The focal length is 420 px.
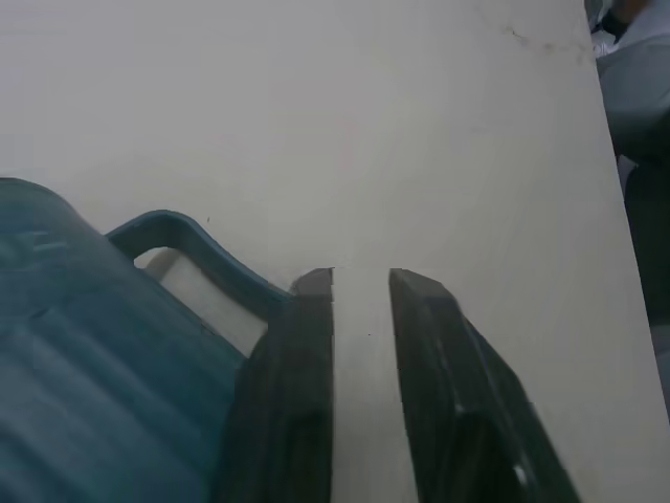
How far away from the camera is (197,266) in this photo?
137 millimetres

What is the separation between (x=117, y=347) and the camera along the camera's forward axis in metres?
0.076

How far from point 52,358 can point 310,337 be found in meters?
0.044

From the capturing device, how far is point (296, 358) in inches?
2.48

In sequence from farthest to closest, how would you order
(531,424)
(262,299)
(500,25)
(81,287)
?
(500,25), (262,299), (81,287), (531,424)

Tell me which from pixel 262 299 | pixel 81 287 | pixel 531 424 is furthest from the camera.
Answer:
pixel 262 299

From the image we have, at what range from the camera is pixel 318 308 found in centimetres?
7.2

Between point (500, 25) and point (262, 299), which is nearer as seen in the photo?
point (262, 299)

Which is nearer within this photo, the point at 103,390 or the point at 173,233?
the point at 103,390

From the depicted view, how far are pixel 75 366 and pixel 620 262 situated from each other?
183mm

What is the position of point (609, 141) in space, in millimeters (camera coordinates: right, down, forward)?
(129, -52, 191)

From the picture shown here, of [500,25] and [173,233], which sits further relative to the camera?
[500,25]

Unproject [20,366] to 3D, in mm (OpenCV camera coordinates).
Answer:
(-52, 19, 67)

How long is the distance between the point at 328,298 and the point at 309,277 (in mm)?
12

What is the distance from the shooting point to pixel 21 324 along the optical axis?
0.070m

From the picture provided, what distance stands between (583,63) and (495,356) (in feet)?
0.690

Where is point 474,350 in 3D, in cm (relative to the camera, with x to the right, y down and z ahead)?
(2.2, 1.6, 6.6)

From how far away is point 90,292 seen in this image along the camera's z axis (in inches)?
3.21

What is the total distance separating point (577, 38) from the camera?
0.217 m

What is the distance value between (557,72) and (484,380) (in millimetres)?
203

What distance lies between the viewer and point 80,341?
7.4 cm

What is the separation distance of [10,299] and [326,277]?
0.057 meters

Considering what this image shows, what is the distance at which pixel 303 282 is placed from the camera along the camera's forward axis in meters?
0.083
